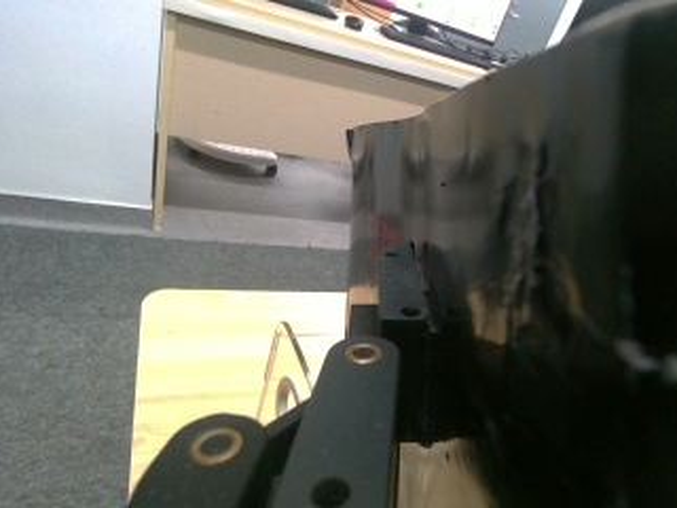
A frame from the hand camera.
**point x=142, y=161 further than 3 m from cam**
No.

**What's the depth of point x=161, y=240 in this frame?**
Approximately 1.54 m.

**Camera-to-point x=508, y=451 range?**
About 0.06 m from the camera.

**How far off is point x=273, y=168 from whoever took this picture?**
Its depth is about 2.13 m.

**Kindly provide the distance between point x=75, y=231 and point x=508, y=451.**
Straight line: 1.64 m.

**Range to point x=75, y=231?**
About 1.48 m from the camera.

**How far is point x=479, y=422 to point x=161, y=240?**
Looks like 1.58 m.

